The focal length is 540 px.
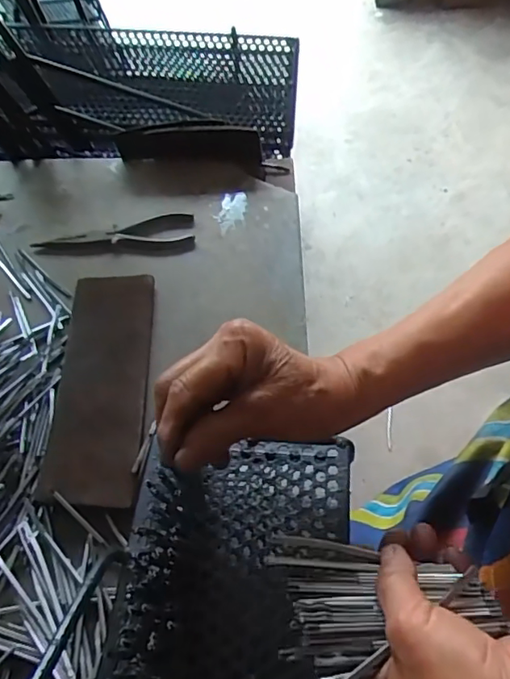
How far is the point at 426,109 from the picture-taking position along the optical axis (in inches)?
60.37

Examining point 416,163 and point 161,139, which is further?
point 416,163

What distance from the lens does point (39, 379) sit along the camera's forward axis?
52.6cm

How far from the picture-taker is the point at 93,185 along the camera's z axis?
700 millimetres

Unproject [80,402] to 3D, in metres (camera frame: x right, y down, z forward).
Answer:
(-0.163, 0.059, 0.502)

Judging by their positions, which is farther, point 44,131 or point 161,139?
point 44,131

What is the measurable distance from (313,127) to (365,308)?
2.112 feet

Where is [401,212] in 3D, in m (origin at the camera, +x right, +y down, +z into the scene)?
(0.365, -0.317, 1.337)

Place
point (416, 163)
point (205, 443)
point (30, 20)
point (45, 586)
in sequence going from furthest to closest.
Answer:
point (416, 163), point (30, 20), point (45, 586), point (205, 443)

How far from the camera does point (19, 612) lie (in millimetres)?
415

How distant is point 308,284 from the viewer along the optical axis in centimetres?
122.2

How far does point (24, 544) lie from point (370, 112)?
1512 millimetres

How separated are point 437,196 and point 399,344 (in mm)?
1163

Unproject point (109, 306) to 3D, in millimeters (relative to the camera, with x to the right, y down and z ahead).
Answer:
(-151, -34, 558)

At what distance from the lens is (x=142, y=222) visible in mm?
644

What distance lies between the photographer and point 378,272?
1225 mm

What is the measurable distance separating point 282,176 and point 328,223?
2.208 ft

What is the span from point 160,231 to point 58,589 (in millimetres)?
390

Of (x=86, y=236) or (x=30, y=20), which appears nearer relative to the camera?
(x=86, y=236)

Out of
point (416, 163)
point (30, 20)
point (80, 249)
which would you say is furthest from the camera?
point (416, 163)

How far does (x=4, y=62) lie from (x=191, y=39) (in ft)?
0.87

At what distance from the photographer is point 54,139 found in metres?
0.76

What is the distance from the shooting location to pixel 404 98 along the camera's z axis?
1.57 m
